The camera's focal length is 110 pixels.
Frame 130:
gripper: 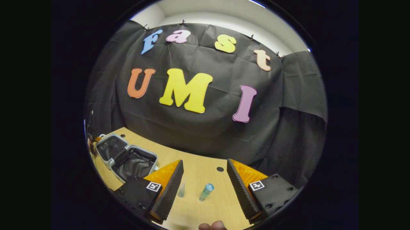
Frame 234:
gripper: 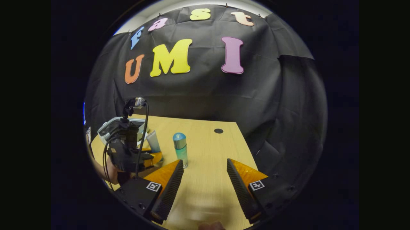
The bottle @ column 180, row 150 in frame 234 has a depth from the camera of 27.6 centimetres.
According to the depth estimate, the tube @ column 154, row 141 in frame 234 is 29.2 centimetres from the camera.
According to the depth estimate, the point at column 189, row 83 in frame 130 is 70.7 centimetres from the camera.
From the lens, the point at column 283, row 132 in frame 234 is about 69.9 centimetres away.
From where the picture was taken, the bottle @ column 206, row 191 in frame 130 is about 27.9 centimetres away.
